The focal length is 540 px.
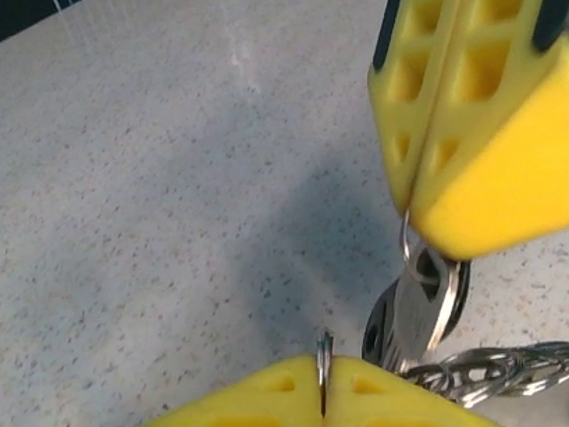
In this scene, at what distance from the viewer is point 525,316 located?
9.60 inches

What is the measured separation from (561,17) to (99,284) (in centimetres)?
28.1

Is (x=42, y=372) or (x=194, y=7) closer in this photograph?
(x=42, y=372)

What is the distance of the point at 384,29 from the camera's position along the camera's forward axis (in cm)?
11.3

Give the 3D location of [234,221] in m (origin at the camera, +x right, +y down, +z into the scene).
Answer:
(-0.029, 0.005, 0.325)

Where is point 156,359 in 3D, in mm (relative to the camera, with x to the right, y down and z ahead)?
(-60, 69, 263)

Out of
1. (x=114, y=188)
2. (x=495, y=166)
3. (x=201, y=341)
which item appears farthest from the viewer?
(x=114, y=188)

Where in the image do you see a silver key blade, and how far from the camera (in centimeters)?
(429, 292), 10.4 centimeters

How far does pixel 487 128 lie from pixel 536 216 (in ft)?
0.063

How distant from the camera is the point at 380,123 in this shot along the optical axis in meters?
0.106

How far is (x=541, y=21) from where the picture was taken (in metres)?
0.074

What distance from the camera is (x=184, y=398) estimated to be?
246mm

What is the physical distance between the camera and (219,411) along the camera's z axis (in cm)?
7.4

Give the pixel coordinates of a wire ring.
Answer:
[324, 348]

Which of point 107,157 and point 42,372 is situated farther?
point 107,157

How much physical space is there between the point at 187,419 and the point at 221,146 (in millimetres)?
323

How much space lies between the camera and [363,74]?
0.428 metres

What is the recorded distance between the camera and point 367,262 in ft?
0.933
